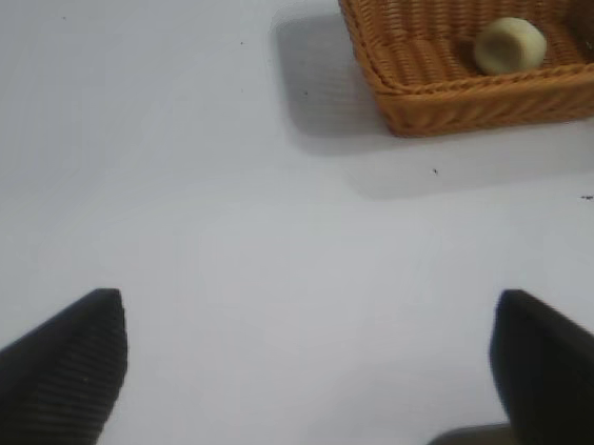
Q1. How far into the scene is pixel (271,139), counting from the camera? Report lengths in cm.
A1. 44.7 centimetres

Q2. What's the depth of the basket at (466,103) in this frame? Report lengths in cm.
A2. 38.2 centimetres

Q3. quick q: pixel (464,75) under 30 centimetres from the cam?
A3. No

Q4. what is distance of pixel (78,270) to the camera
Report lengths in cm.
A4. 38.6 centimetres

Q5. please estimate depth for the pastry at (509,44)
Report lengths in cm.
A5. 44.4 centimetres

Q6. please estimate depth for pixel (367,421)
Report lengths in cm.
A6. 31.8 centimetres

